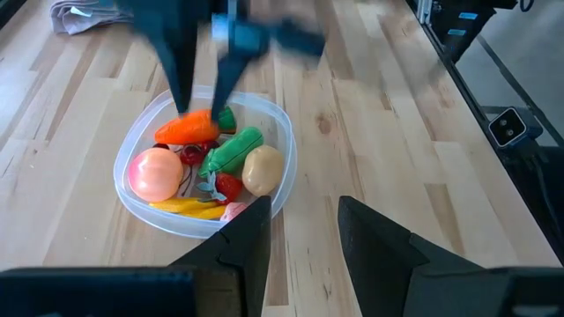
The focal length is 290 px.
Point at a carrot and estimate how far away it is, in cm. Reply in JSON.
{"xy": [190, 129], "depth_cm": 31.7}
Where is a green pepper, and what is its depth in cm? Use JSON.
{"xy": [224, 159], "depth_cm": 31.2}
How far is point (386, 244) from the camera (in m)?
0.07
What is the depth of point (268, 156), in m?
0.31
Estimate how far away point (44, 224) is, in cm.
27.6
